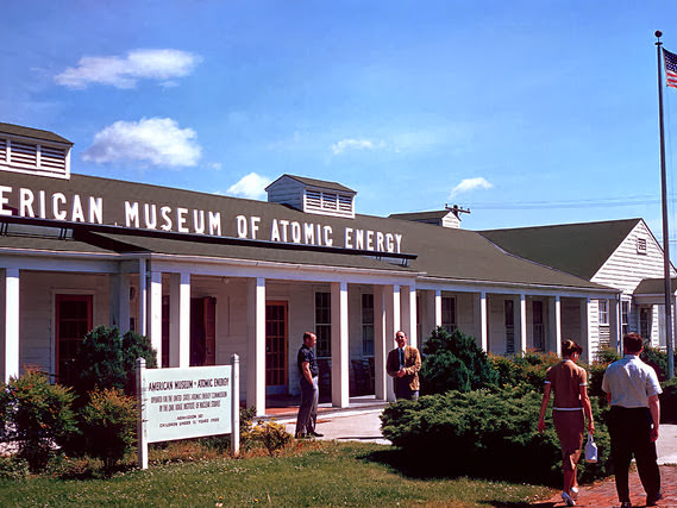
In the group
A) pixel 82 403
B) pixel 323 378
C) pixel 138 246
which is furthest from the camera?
pixel 323 378

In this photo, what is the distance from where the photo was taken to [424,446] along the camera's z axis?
1097cm

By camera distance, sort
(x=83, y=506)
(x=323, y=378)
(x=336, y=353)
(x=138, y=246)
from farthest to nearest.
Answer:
(x=323, y=378)
(x=336, y=353)
(x=138, y=246)
(x=83, y=506)

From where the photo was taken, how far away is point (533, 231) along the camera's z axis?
39.7 meters

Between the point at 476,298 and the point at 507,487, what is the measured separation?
49.7ft

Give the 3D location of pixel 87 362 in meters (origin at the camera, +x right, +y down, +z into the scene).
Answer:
(-3.53, 1.52, 11.63)

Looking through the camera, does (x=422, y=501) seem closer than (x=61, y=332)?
Yes

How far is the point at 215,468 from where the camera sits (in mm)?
10509

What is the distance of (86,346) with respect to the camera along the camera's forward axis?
11.7 metres

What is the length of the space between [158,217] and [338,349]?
5073 mm

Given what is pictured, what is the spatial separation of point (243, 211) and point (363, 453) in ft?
38.1

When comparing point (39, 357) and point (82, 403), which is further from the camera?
point (39, 357)

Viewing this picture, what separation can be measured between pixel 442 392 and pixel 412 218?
23294mm

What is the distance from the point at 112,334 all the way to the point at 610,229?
2937 cm

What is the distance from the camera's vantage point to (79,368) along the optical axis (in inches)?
459

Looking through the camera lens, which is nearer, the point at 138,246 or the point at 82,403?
the point at 82,403

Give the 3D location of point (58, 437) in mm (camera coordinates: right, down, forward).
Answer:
(-3559, 2333, 10524)

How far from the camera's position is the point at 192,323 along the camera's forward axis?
19978 millimetres

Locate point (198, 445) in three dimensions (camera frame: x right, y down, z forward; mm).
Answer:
(-2086, 2847, 12252)

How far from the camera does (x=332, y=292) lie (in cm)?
1894

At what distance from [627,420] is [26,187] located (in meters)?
12.5

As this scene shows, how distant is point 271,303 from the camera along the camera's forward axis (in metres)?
21.7

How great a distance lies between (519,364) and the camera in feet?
59.6
